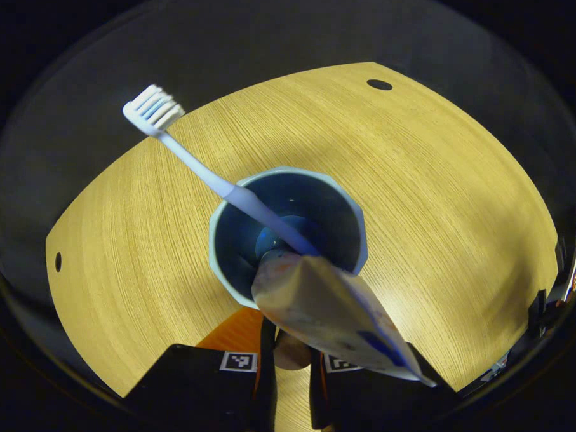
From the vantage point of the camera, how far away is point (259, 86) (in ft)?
1.12

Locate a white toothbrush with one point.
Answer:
[189,157]

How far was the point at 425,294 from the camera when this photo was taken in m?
0.19

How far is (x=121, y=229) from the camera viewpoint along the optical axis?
0.909 ft

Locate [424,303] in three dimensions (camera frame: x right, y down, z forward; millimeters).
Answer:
(166, 121, 185)

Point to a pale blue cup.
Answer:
[326,213]

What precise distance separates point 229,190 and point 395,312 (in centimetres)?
22.6

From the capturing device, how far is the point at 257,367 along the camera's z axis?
0.191ft

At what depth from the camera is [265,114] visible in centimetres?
32.0

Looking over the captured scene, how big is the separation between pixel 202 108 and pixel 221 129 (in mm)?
91

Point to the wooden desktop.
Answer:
(442,192)

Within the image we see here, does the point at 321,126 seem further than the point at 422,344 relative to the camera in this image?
Yes

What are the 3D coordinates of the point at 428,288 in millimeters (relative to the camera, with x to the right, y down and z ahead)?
(172, 101, 191)

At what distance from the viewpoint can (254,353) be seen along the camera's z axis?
2.72 inches

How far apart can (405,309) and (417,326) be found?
0.04m

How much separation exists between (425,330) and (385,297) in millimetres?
86

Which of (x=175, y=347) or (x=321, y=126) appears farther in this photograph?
(x=321, y=126)

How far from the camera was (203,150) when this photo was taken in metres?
0.30

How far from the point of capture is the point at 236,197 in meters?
0.09

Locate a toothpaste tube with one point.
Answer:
(328, 313)
